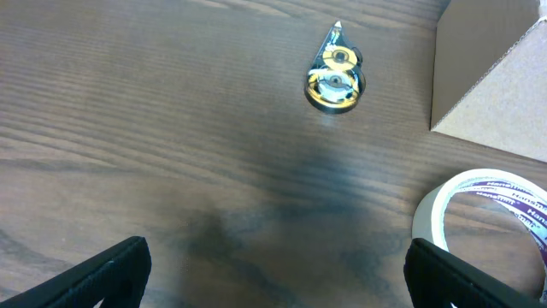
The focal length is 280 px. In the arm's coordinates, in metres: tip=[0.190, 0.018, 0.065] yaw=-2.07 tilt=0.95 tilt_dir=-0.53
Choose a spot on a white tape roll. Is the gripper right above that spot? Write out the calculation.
White tape roll: at (497, 184)
Going straight down, the gripper lands at: (268, 273)
Error right in the image ~ 0.144 m
Error up in the image ~ 0.051 m
Image right, in the arm's axes = (cos(yaw), sin(yaw)) = (cos(-2.07), sin(-2.07)) = (-0.479, -0.878)
Image up, in the arm's axes = (-sin(yaw), cos(yaw)) = (0.878, -0.479)
Move = error right * image right + error up * image up = 0.144 * (-0.479, -0.878) + 0.051 * (0.878, -0.479) = (-0.024, -0.151) m
Target = tip + move = (0.190, 0.018) + (-0.024, -0.151) = (0.166, -0.133) m
Length of the move = sqrt((-0.024)**2 + (-0.151)**2) = 0.153 m
Lined up (within 0.02 m)? 0.153 >= 0.02, so no
